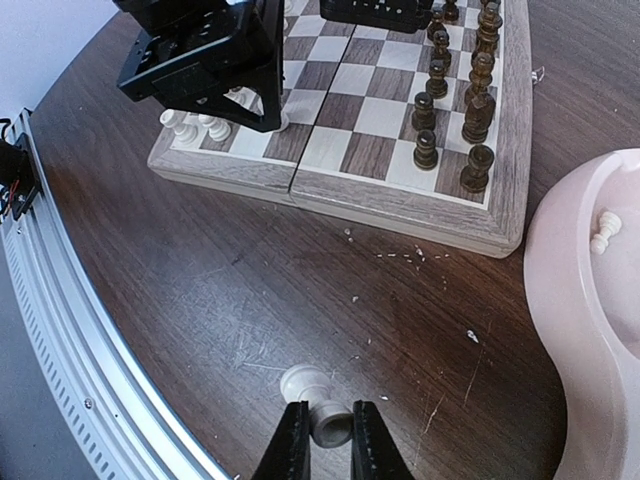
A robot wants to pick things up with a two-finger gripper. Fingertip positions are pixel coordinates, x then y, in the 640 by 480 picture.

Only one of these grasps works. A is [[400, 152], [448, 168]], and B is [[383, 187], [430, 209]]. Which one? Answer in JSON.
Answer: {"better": "A", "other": "misses"}

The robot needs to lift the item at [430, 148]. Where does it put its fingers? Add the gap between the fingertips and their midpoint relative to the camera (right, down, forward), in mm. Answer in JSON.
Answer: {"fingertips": [[403, 146], [448, 166]], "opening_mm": 30, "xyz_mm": [60, -48, 190]}

